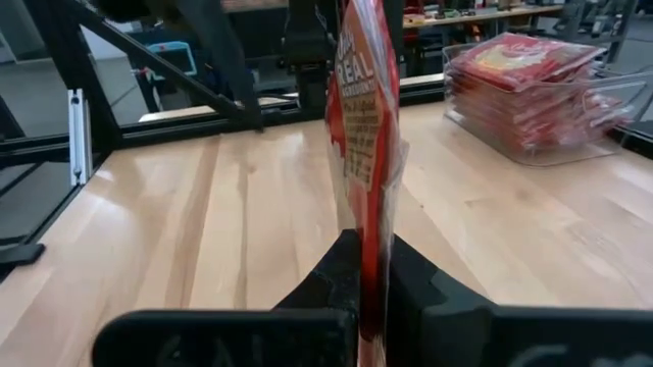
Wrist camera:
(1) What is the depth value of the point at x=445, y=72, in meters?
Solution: 0.519
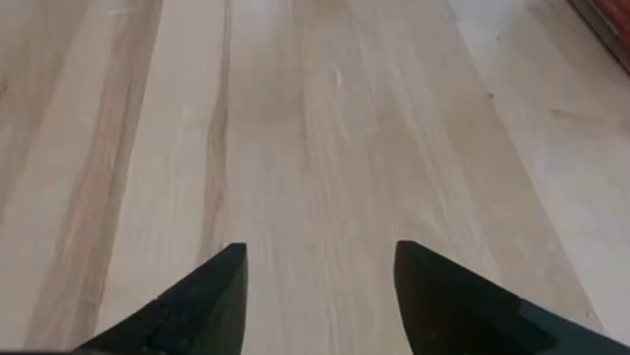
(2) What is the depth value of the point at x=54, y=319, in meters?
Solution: 0.161
